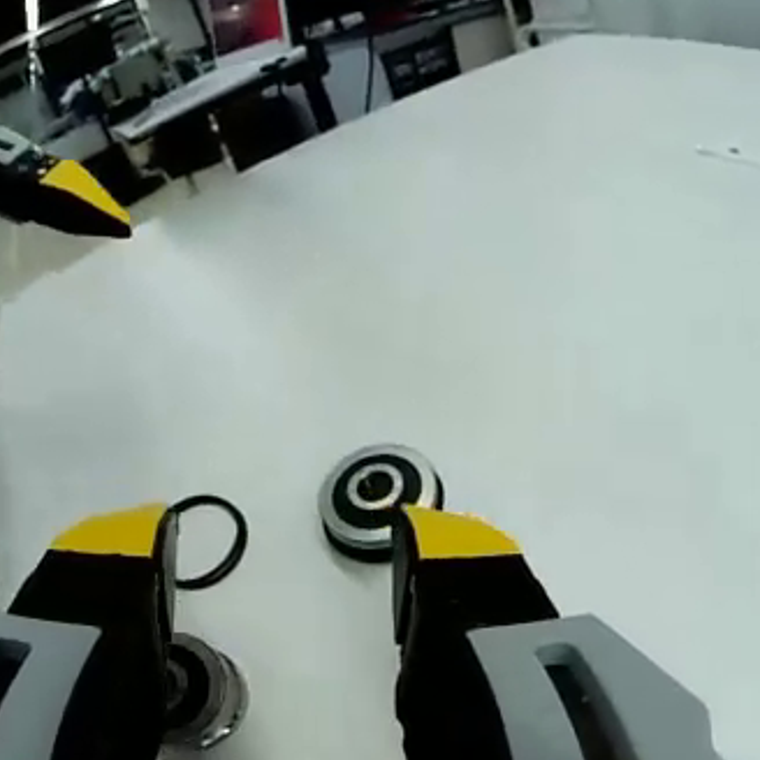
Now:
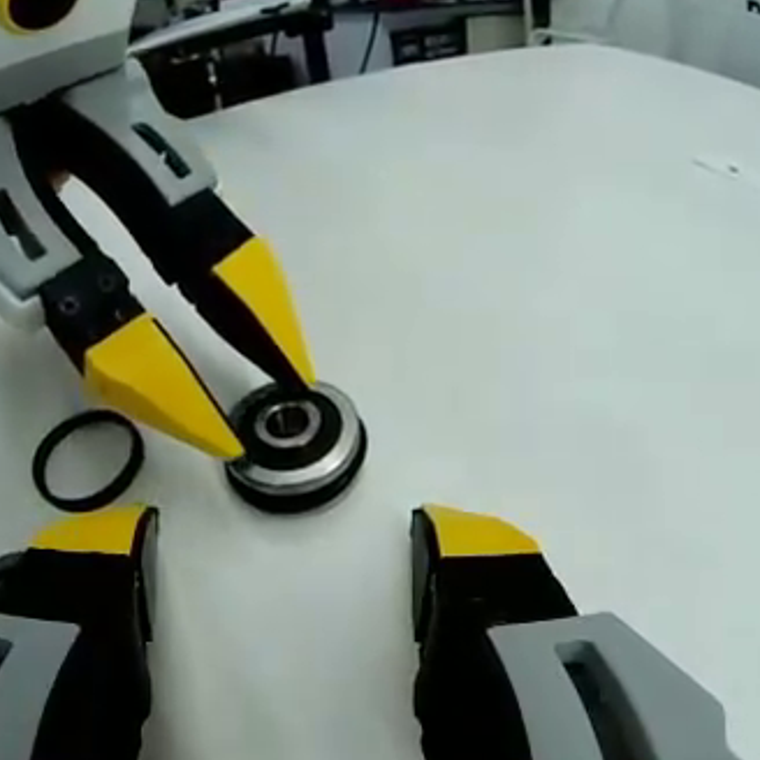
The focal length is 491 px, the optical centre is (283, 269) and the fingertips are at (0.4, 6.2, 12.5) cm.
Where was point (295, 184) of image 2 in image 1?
[316, 236]
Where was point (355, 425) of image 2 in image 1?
[432, 480]
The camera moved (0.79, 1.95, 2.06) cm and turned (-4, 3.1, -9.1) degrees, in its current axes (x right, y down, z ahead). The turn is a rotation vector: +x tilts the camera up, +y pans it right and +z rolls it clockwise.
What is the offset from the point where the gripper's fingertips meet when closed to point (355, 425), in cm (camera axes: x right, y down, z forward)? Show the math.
Same point in image 1: (432, 480)
Lens distortion: too large to triangulate
Estimated depth ≈ 13.6 cm
Right of the camera ≈ 2.1 cm
Down from the camera ≈ 4.5 cm
From the fingertips = (right, down, depth) − fingertips = (2.1, 4.5, 13.6) − (0.4, 6.2, 12.5) = (1.7, -1.7, 1.1) cm
If I closed now, would that point be between the fingertips? maybe
